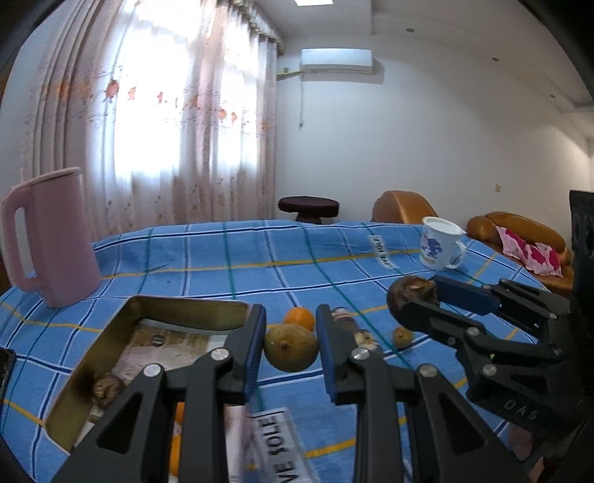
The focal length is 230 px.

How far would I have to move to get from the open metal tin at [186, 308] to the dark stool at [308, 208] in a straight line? 1.92 metres.
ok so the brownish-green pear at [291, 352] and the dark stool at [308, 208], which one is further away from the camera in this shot The dark stool.
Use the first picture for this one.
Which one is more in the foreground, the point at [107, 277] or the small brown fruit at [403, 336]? The small brown fruit at [403, 336].
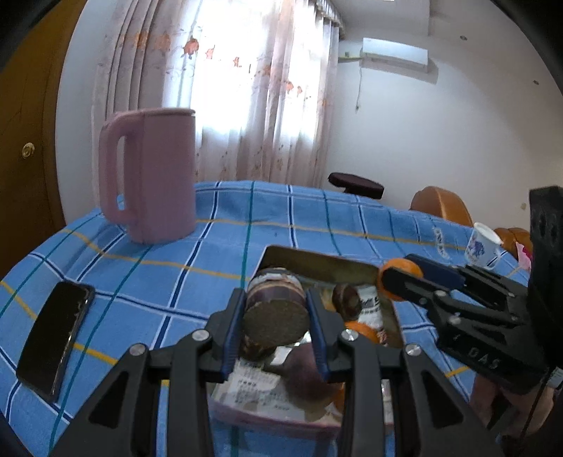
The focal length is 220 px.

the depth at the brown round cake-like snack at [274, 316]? 0.10 metres.
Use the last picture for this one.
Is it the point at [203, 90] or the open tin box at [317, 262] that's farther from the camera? The point at [203, 90].
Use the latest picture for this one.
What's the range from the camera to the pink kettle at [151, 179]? 0.27 metres.
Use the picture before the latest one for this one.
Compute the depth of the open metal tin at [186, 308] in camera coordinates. 0.23 metres.
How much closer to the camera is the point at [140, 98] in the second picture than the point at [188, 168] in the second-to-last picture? 0.61 metres.
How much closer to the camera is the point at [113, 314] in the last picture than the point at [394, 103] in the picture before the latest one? 1.75 metres.
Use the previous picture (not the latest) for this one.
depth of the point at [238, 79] 1.48 metres.
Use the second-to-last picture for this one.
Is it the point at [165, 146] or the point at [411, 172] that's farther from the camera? The point at [411, 172].
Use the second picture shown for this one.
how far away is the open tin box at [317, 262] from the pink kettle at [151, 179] 0.26 metres.
